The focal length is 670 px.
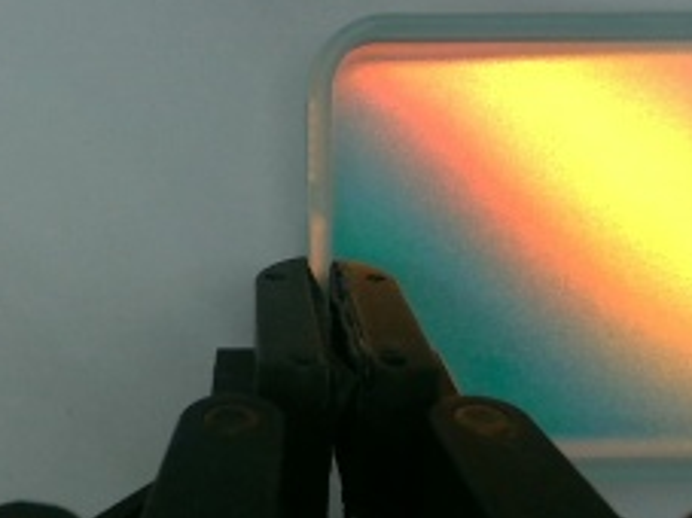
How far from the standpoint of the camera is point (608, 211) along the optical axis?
0.381ft

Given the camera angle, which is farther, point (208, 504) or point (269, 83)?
point (269, 83)

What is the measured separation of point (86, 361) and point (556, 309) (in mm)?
79

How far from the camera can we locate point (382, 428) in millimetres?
70

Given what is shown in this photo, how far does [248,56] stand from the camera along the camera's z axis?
110mm

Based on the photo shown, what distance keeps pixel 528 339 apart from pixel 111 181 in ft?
0.246

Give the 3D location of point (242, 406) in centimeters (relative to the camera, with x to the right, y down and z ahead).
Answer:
(-1.1, 1.5, 6.7)

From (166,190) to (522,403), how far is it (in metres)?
0.070

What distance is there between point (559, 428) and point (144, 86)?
0.090 m

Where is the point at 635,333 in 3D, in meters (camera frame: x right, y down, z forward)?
(0.048, 0.013, 0.117)

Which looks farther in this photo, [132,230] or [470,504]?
[132,230]

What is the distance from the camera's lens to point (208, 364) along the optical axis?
0.361ft

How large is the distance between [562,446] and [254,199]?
67 millimetres

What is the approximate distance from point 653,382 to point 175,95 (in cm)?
9.3

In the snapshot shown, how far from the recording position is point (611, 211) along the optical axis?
0.116 meters

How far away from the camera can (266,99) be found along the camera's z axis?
0.110 metres

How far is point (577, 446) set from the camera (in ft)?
0.382

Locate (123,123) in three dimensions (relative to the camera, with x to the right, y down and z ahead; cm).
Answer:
(-3.7, -2.3, 10.8)

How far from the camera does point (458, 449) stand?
0.204ft

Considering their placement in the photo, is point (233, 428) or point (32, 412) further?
point (32, 412)

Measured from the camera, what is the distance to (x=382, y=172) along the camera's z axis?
0.112 m
